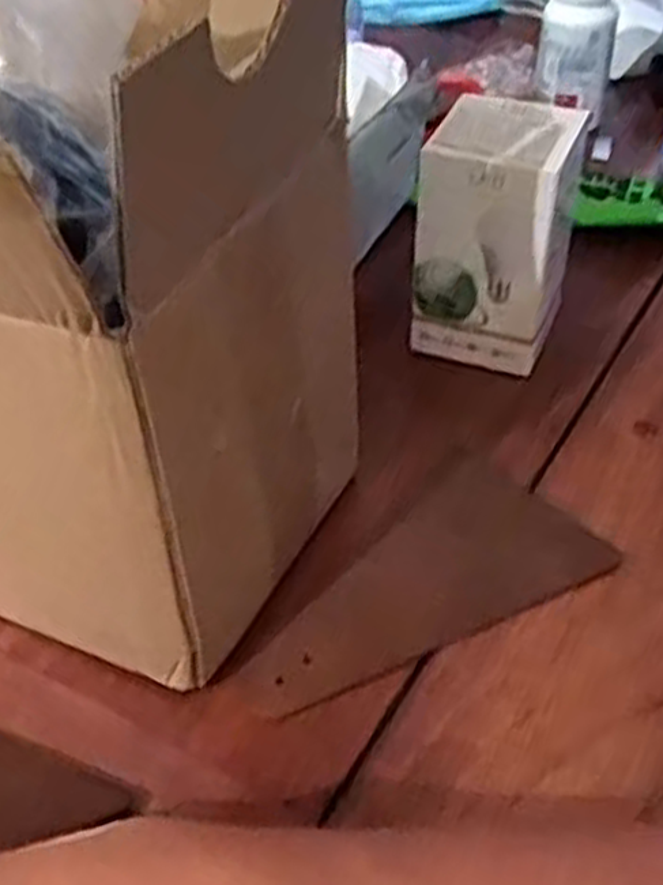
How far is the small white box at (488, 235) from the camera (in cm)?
53.9
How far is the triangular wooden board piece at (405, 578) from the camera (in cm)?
45.8
